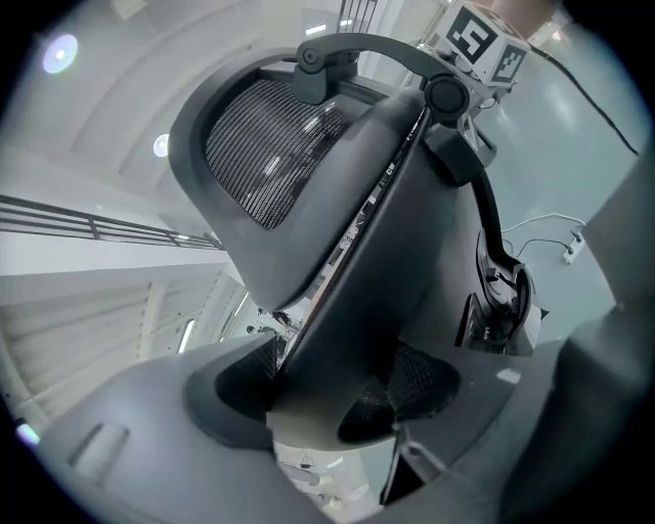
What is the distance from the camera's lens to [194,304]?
242.4 cm

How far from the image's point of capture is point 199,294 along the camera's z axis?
8.044 feet

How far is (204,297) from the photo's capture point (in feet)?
8.835

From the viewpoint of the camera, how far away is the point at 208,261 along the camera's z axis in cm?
200.6

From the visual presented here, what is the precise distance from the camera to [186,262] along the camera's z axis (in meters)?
1.517
